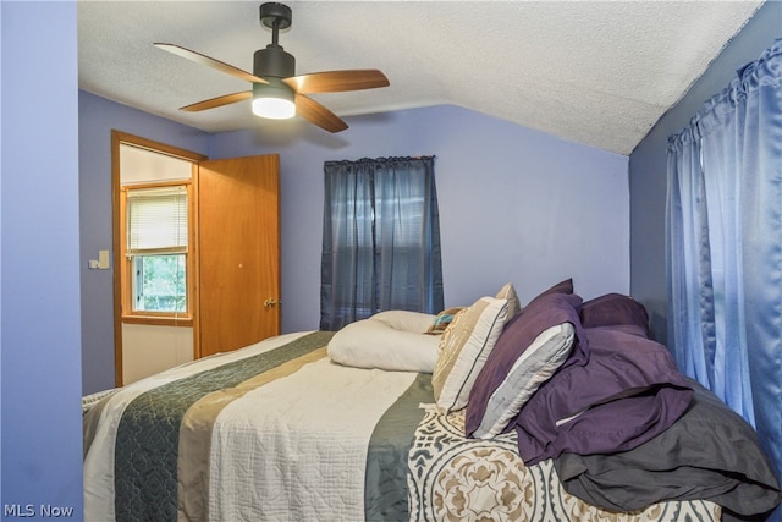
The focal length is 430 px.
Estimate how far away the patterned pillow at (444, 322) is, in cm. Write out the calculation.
Edges: (425, 333), (463, 308)
Real span: about 27.0 cm
Span in pixels = sqrt((463 - 425)^2 + (333 - 308)^2) = 45 px
Distance from the camera = focal length * real span / span in pixels = 430 * 27.0 / 45 = 258.0 cm
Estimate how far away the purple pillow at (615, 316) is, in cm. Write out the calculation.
Edges: (581, 307), (649, 317)
Real span: about 33.6 cm
Span in pixels = sqrt((649 - 581)^2 + (317 - 307)^2) = 69 px
Distance from the camera = focal length * real span / span in pixels = 430 * 33.6 / 69 = 209.4 cm
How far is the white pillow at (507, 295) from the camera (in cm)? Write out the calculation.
Edges: (502, 287), (518, 313)
Real span: about 14.0 cm
Span in pixels = sqrt((518 - 502)^2 + (313 - 287)^2) = 31 px
Distance from the camera = focal length * real span / span in pixels = 430 * 14.0 / 31 = 194.2 cm
